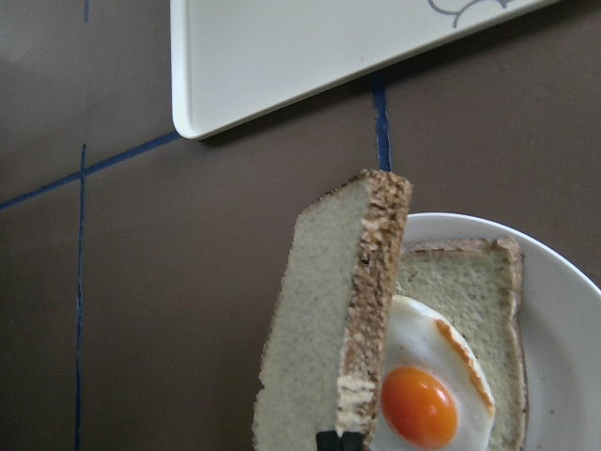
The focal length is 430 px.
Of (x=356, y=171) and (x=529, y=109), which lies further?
(x=356, y=171)

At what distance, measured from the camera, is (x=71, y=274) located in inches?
20.57

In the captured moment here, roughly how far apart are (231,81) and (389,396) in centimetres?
29.2

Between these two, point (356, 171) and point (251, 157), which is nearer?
point (356, 171)

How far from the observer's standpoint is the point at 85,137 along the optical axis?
0.537 meters

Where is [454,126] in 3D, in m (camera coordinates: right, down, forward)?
(0.094, -0.060, 0.267)

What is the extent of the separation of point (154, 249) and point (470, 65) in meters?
0.324

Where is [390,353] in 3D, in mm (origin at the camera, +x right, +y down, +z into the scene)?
(45, 67, 223)

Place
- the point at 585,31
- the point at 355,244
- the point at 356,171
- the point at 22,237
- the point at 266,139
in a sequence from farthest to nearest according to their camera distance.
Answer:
the point at 22,237
the point at 266,139
the point at 356,171
the point at 585,31
the point at 355,244

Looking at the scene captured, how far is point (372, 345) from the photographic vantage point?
13.2 centimetres

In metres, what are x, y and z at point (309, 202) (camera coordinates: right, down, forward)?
(0.006, -0.016, 0.325)

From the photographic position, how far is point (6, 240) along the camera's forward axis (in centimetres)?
64.8

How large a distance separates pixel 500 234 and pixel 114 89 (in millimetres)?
464

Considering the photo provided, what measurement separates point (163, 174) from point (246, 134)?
0.114 m

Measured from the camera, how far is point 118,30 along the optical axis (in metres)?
0.519

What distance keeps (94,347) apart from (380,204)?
44.3 centimetres

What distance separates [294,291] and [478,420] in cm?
11.8

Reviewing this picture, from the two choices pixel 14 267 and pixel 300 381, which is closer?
pixel 300 381

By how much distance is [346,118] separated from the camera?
12.37 inches

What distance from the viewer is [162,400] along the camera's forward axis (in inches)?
15.73

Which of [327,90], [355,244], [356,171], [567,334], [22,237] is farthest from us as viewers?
[22,237]

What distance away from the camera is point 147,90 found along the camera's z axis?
46.8 centimetres

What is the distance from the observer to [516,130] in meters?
0.246
